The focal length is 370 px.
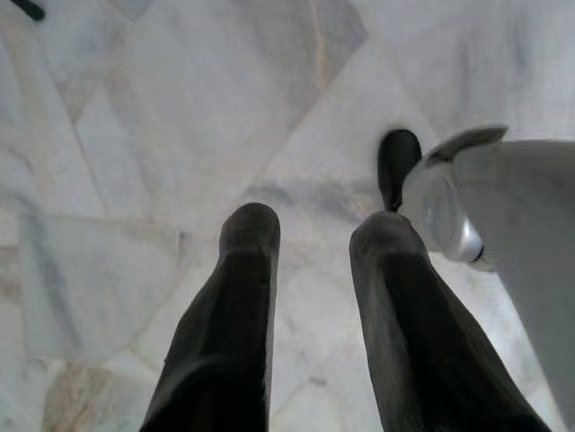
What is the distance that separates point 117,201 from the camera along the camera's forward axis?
686 mm

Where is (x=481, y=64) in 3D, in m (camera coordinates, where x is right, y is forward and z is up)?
(0.290, 0.554, 0.226)

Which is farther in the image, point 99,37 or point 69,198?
point 69,198

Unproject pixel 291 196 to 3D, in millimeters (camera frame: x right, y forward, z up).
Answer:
(3, 630, 29)

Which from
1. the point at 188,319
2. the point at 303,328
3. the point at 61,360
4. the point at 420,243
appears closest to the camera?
the point at 188,319

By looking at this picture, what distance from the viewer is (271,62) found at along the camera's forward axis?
1.940ft

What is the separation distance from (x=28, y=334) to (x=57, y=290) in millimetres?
137

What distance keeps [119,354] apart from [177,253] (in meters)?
0.261

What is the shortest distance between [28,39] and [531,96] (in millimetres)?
843

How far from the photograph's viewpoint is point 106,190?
0.685 meters

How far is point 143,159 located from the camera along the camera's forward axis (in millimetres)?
662

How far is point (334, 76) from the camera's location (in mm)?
584

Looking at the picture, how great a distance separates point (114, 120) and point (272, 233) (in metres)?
0.662

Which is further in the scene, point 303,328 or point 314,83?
point 303,328

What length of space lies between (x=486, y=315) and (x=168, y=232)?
57.9 cm

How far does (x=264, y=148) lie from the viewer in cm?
62.1

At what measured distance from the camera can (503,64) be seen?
1.806ft

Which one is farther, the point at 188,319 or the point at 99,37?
the point at 99,37

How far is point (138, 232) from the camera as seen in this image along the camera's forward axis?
27.17 inches

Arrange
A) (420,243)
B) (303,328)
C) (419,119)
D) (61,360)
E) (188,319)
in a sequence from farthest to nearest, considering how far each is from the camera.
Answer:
1. (61,360)
2. (303,328)
3. (419,119)
4. (420,243)
5. (188,319)

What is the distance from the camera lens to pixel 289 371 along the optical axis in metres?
0.691

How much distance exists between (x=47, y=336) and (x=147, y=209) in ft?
1.227

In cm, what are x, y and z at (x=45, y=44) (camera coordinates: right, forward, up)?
(-43.1, 64.8, 29.7)
